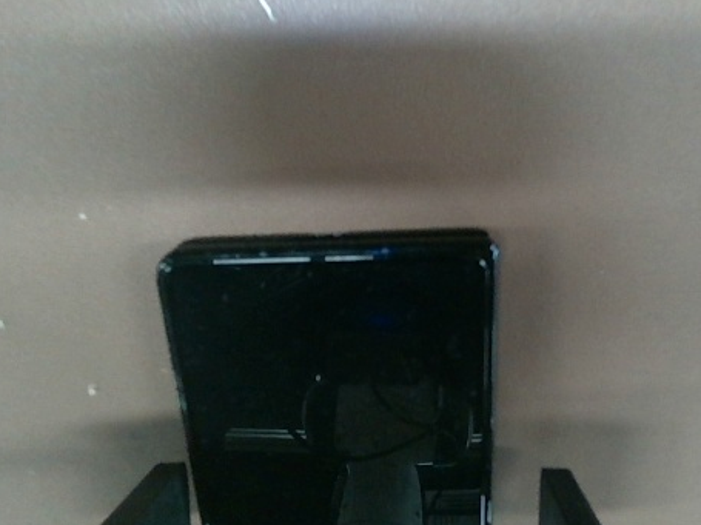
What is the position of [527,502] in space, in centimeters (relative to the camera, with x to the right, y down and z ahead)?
(4.7, 6.3, 15.2)

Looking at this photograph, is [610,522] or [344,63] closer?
[344,63]

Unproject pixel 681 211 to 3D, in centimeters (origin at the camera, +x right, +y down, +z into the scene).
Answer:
(7.2, -1.1, 12.3)

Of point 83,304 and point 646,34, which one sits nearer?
point 646,34

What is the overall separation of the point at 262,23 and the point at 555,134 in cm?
6.2

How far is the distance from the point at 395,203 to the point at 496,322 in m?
0.033

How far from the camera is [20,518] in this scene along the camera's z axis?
6.39 inches

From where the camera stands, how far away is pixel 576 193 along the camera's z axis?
123mm

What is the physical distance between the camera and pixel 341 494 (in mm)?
139

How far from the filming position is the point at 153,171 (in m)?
0.128

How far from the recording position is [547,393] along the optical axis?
141mm

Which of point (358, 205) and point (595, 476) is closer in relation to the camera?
point (358, 205)

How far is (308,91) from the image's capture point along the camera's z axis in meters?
0.120

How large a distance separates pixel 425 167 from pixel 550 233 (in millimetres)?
31

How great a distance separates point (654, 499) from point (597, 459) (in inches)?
0.85

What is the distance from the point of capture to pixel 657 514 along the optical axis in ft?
0.497

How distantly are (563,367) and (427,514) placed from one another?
0.048 m

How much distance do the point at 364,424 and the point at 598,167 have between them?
76mm

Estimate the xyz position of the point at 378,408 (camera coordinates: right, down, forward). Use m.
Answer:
(0.006, 0.032, 0.132)

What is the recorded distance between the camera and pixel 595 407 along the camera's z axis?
0.463 feet

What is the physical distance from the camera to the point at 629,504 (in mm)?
151
